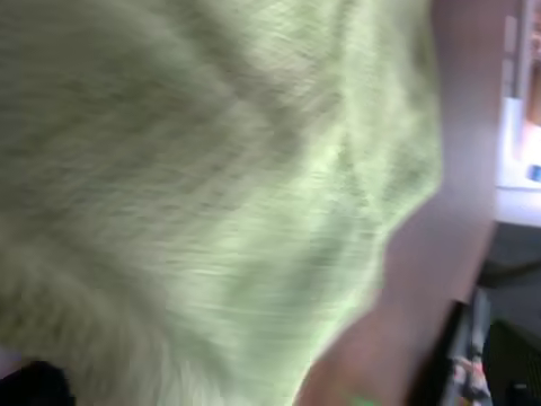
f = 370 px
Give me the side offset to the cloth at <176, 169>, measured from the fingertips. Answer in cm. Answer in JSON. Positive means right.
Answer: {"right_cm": -4.0}
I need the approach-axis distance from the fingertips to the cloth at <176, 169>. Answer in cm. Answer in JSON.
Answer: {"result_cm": 3.1}
